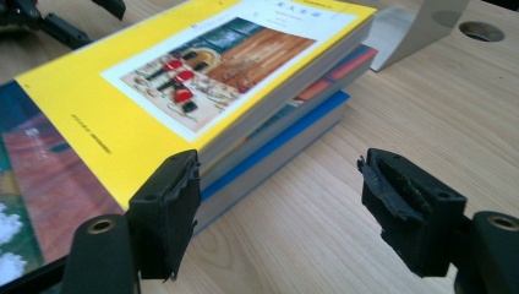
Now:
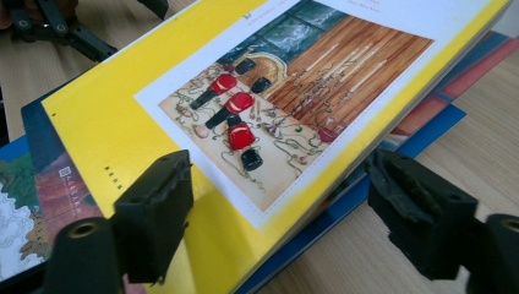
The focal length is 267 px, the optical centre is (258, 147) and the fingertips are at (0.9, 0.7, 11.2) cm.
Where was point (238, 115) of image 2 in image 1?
[181, 83]
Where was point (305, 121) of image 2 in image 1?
[229, 84]
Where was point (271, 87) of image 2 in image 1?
[207, 67]
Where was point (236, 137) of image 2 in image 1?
[179, 94]
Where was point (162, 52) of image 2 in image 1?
[124, 46]
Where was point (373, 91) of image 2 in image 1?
[276, 66]
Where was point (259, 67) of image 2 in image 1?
[200, 56]
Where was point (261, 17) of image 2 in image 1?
[204, 27]
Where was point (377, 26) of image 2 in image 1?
[283, 33]
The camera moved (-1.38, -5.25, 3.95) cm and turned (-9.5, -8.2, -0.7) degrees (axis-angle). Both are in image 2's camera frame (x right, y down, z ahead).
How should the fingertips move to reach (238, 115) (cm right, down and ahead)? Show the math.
In image 1: (181, 83)
Lens distortion: small
Without the rotation = (181, 83) rotated by (9.5, 8.2, 0.7) degrees = (219, 36)
Shift in y = 36 - 115 = -79 px
Pixels from centre = 36 - 147 = -111 px
Depth = (focal length * move down - pixels from centre * move ahead) / shift = (267 * (-5.25) - (-111) * 3.95) / (-79) = (-1401.75 - (-438.45)) / (-79) = -963.3 / (-79) = 12.2 cm
Right of the camera = (x - centre x) * depth / focal length = (238 - 258) * 12.2 / 267 = -0.9 cm
Down from the camera = (y - centre y) * depth / focal length = (115 - 147) * 12.2 / 267 = -1.5 cm
From the fingertips = (right, down, depth) - fingertips = (-0.9, -1.5, 12.2) - (0.9, 0.7, 11.2) = (-1.8, -2.2, 1.0) cm
Between the fingers? no
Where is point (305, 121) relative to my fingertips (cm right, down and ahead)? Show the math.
In image 1: (229, 84)
Lens distortion: small
Without the rotation = (229, 84) rotated by (9.5, 8.2, 0.7) degrees = (268, 35)
Shift in y = 35 - 121 = -86 px
Pixels from centre = 35 - 147 = -112 px
Depth = (focal length * move down - pixels from centre * move ahead) / shift = (267 * (-5.25) - (-112) * 3.95) / (-86) = (-1401.75 - (-442.4)) / (-86) = -959.35 / (-86) = 11.2 cm
Right of the camera = (x - centre x) * depth / focal length = (305 - 258) * 11.2 / 267 = 2.0 cm
Down from the camera = (y - centre y) * depth / focal length = (121 - 147) * 11.2 / 267 = -1.1 cm
From the fingertips = (right, down, depth) - fingertips = (2.0, -1.1, 11.2) - (0.9, 0.7, 11.2) = (1.1, -1.8, 0.0) cm
Between the fingers? maybe
